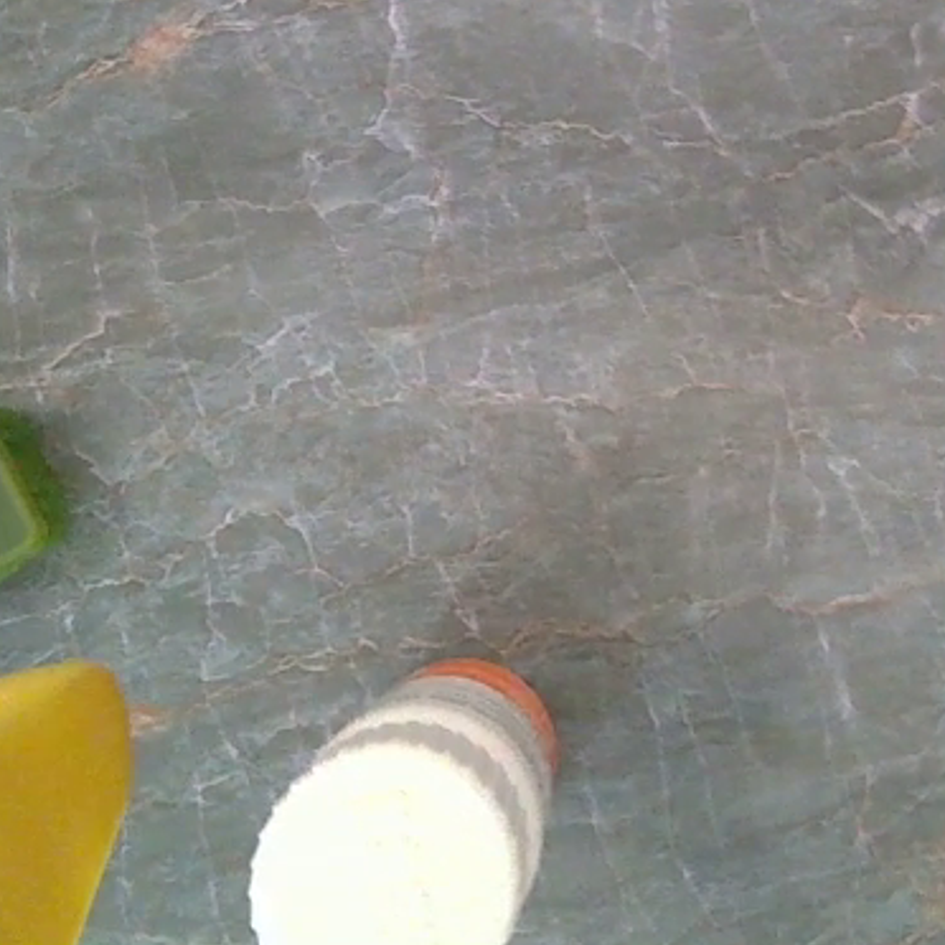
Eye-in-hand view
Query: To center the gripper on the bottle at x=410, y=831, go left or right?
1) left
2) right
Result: 1
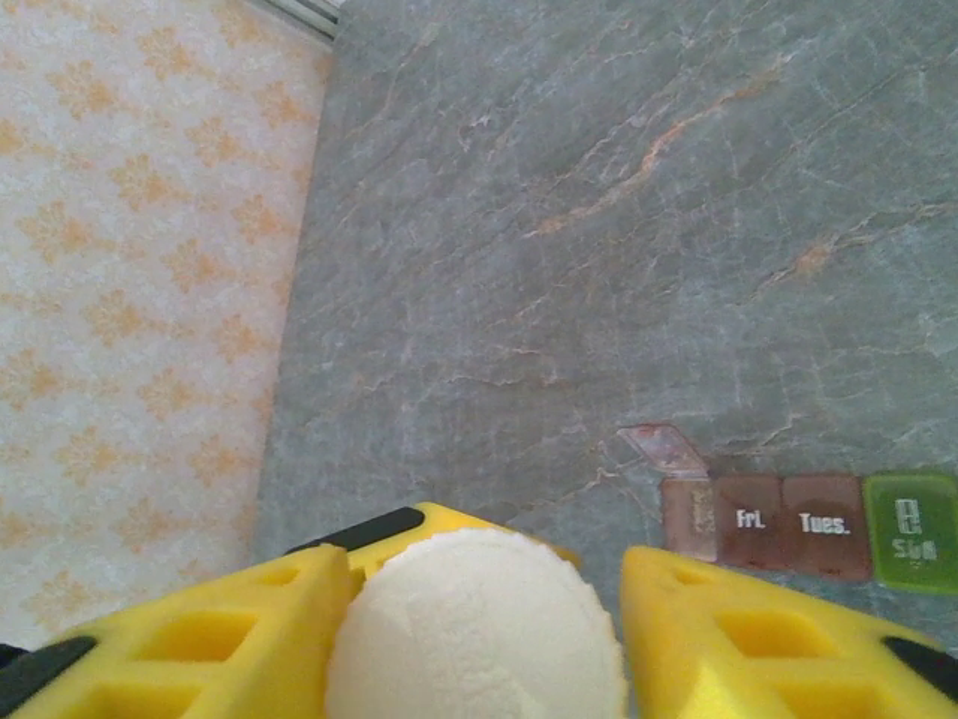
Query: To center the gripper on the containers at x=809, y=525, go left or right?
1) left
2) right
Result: 2
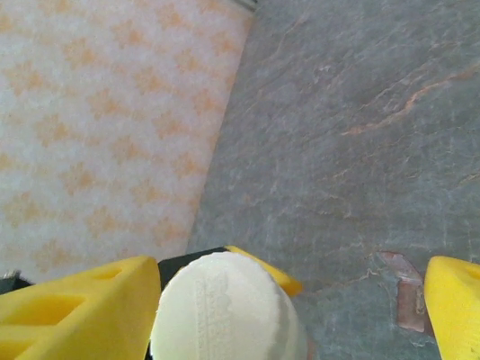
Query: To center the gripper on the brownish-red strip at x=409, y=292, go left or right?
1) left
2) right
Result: 2
